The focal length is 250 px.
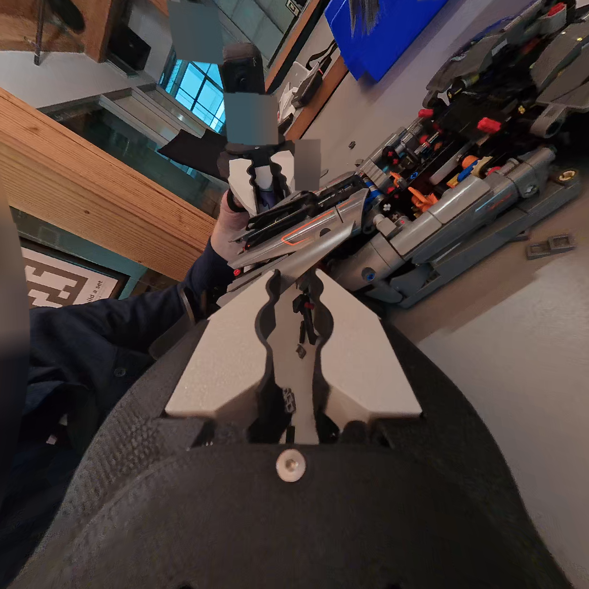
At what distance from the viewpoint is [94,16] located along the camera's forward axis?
3.50m

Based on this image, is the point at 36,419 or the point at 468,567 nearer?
the point at 468,567

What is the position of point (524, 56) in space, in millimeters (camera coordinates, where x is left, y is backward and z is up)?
(-128, -137, 132)

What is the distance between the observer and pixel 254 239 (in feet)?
0.56

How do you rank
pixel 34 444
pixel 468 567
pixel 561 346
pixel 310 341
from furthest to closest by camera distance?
pixel 34 444
pixel 310 341
pixel 561 346
pixel 468 567

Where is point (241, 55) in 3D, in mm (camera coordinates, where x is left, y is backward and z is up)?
(51, -241, 233)

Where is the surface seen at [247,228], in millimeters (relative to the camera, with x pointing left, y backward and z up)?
(36, -186, 50)

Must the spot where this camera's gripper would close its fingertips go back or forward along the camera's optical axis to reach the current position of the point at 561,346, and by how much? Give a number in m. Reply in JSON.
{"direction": "back", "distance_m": 0.045}

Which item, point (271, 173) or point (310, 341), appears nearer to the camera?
point (310, 341)

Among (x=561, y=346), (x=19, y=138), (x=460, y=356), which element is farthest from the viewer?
(x=19, y=138)

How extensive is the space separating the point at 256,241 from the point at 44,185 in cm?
70.9

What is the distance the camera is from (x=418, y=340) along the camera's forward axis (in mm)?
158

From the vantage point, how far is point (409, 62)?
0.33m

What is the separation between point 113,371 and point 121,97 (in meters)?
5.33

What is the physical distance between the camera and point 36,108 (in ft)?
8.31

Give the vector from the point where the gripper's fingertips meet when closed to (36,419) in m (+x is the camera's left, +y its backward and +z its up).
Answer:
(0.300, -0.134, -0.160)

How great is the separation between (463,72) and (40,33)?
15.456 ft

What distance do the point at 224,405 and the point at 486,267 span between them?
16.0 centimetres

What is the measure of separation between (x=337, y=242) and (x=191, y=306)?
0.26m

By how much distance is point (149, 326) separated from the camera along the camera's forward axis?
44.8 centimetres

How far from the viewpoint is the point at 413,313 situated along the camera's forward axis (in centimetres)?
16.9

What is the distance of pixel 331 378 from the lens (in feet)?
0.23

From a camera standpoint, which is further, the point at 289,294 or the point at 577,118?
the point at 289,294

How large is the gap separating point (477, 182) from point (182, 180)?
5270mm

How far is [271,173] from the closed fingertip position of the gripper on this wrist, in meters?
0.20

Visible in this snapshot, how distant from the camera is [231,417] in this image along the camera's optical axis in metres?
0.06

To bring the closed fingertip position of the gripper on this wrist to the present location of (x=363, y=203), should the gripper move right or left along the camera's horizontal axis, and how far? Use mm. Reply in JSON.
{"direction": "right", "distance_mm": 41}
